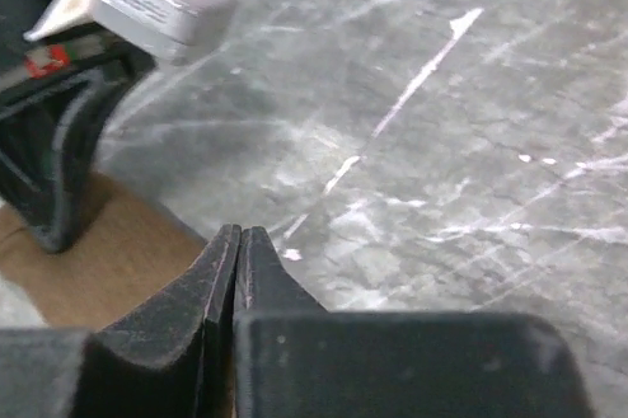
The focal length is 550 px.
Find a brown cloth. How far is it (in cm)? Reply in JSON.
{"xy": [112, 262], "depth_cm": 28.5}
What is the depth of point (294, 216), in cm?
28.7
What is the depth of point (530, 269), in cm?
24.0
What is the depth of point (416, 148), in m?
0.28
